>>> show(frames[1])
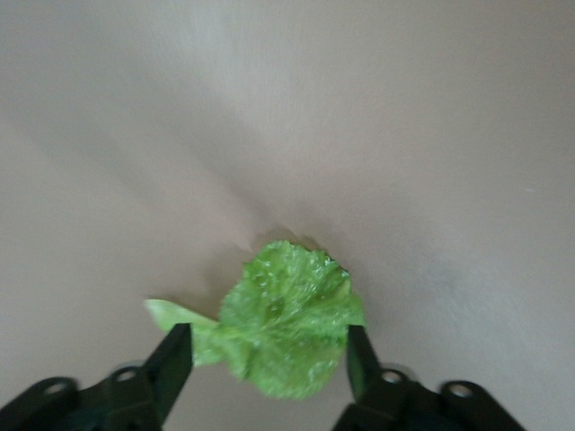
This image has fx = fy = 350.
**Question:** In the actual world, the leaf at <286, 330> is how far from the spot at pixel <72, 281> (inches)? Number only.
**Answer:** 6.9

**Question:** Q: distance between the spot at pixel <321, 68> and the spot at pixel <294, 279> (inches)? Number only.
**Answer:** 5.9

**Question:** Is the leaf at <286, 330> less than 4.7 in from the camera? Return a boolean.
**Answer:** false

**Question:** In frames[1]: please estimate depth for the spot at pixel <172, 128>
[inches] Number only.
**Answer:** 9.8

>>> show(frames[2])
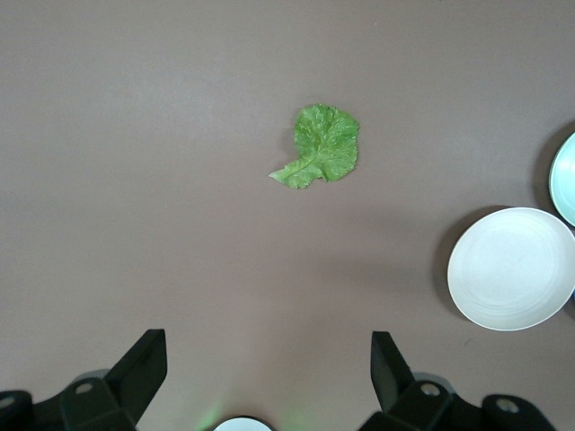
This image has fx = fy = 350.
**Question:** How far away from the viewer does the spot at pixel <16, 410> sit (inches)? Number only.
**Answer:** 3.7

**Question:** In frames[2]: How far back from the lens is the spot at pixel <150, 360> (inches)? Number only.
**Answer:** 5.3

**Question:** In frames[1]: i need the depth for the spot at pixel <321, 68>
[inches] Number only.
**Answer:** 9.4

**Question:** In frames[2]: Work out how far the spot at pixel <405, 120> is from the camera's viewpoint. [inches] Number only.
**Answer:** 23.2

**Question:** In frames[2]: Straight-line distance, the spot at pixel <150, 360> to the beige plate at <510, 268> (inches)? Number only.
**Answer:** 26.1

